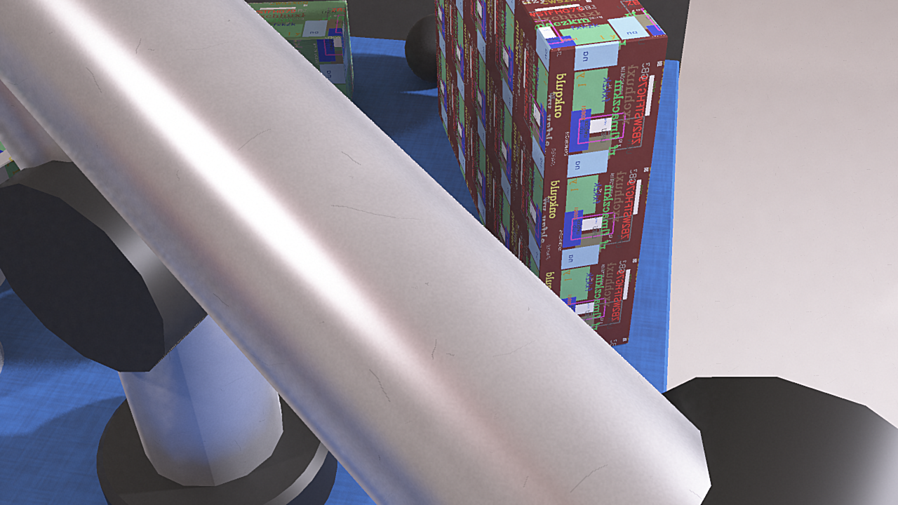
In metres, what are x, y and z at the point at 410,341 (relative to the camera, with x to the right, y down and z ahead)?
(-0.009, 0.020, 0.219)

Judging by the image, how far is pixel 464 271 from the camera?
228 millimetres

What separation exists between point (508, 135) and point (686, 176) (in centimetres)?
163.1

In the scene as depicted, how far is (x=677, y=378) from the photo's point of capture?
1.665m

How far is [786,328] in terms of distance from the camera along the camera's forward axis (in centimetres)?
175.1

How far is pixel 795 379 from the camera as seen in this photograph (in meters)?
1.658

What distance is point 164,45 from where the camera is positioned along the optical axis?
0.828 ft

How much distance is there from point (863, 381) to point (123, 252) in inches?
60.98

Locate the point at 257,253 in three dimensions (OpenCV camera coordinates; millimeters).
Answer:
(-45, 0, 234)

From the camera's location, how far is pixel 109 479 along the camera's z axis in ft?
1.545

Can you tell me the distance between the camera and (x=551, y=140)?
1.569 ft

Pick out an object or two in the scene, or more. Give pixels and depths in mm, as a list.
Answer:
- box (557, 137): 478 mm

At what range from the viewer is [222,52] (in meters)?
0.253

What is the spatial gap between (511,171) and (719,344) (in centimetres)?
126.0

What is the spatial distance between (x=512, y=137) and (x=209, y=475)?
9.35 inches

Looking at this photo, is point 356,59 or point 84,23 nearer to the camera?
point 84,23

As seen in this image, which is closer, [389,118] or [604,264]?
[604,264]

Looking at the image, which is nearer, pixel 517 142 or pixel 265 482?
pixel 265 482
